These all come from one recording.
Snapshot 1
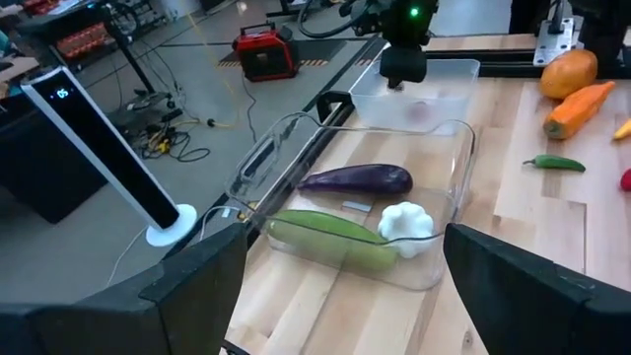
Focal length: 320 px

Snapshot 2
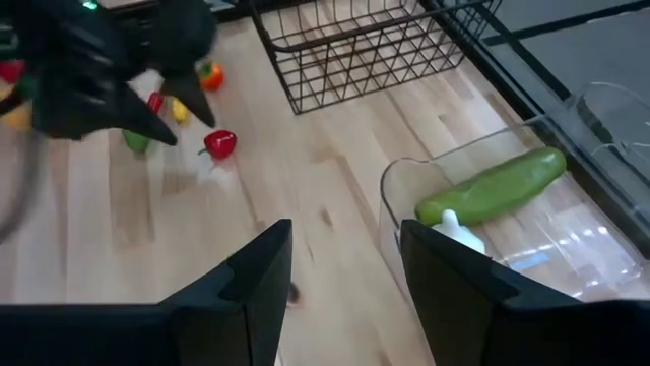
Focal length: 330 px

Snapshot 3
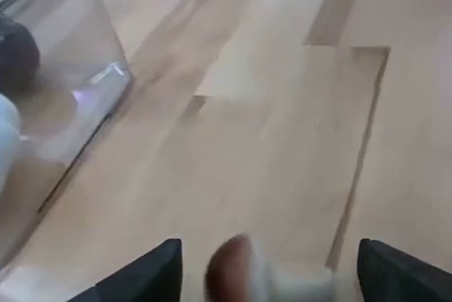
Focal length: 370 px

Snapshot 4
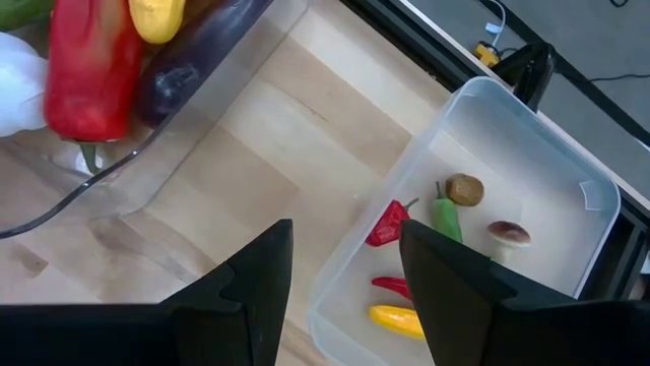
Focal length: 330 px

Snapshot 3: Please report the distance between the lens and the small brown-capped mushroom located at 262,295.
That's 3.7 inches.
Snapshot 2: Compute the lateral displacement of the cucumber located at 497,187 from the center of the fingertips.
About 6.0 inches to the right, I think.
